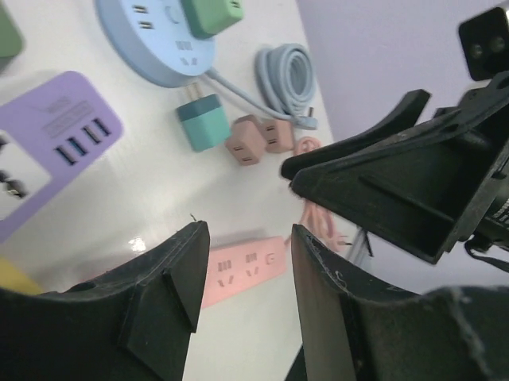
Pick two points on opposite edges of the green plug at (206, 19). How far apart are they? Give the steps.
Actual size ≈ 5.0 cm
Endpoints: (187, 19), (241, 19)
Size in the image = 241 - 187 = 54 px
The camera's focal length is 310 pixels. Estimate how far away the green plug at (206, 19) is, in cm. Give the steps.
Depth = focal length * actual size / size in the image = 310 * 5.0 / 54 = 28.7 cm
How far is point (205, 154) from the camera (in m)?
0.321
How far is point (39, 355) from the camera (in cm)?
4.2
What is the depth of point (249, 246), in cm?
31.0
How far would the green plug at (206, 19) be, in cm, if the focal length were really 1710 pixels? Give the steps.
Depth = focal length * actual size / size in the image = 1710 * 5.0 / 54 = 158.3 cm
